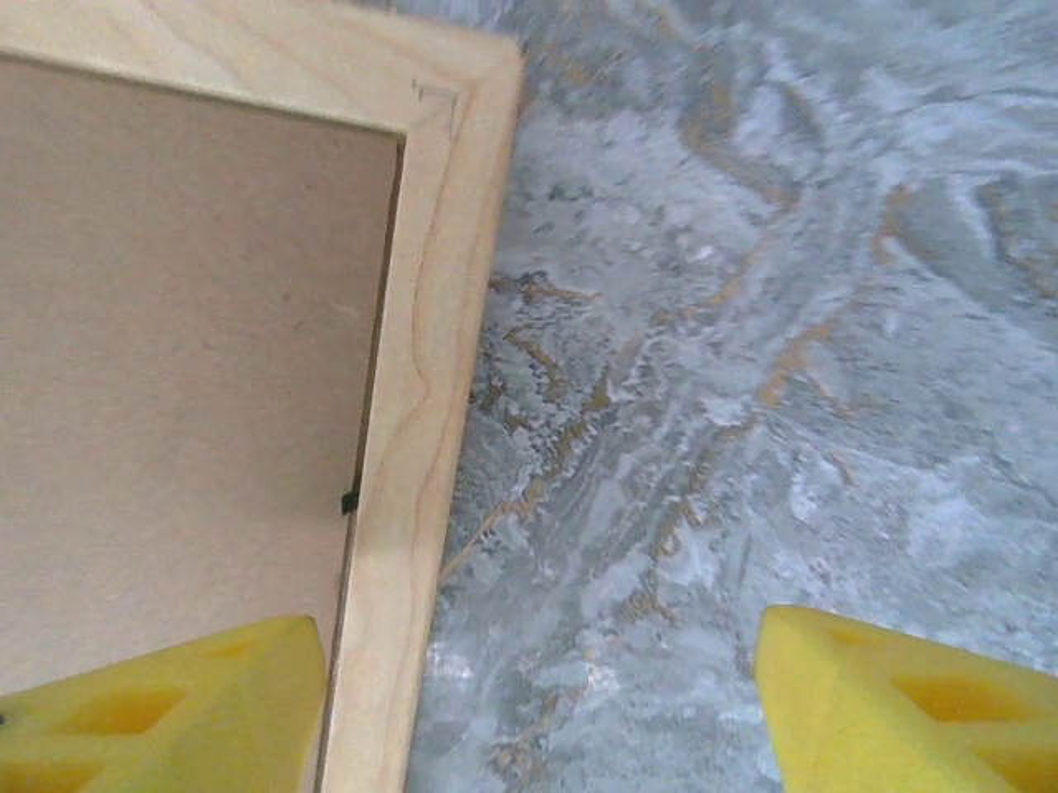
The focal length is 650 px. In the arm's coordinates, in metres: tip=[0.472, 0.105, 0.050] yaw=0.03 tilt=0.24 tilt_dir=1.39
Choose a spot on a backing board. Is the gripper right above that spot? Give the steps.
Backing board: at (182, 364)
Going straight down, the gripper lands at: (528, 541)
Offset right in the image ~ -0.056 m
Offset up in the image ~ 0.039 m
Image right, in the arm's axes = (cos(yaw), sin(yaw)) = (cos(0.03), sin(0.03)) = (1.000, 0.030)
Image up, in the arm's axes = (-sin(yaw), cos(yaw)) = (-0.030, 1.000)
Move = offset right * image right + offset up * image up = -0.056 * (1.000, 0.030) + 0.039 * (-0.030, 1.000) = (-0.057, 0.037) m
New position = tip + move = (0.472, 0.105) + (-0.057, 0.037) = (0.415, 0.142) m
Distance to move = sqrt((-0.057)**2 + 0.037**2) = 0.068 m
Lined up (within 0.02 m)? 0.068 >= 0.02, so no
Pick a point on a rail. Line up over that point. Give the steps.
Rail: at (422, 364)
Going straight down, the gripper lands at: (528, 541)
Offset right in the image ~ -0.017 m
Offset up in the image ~ 0.039 m
Image right, in the arm's axes = (cos(yaw), sin(yaw)) = (cos(0.03), sin(0.03)) = (1.000, 0.030)
Image up, in the arm's axes = (-sin(yaw), cos(yaw)) = (-0.030, 1.000)
Move = offset right * image right + offset up * image up = -0.017 * (1.000, 0.030) + 0.039 * (-0.030, 1.000) = (-0.018, 0.038) m
New position = tip + move = (0.472, 0.105) + (-0.018, 0.038) = (0.454, 0.143) m
Distance to move = sqrt((-0.018)**2 + 0.038**2) = 0.042 m
Lined up before the move (within 0.02 m)? 0.042 >= 0.02, so no
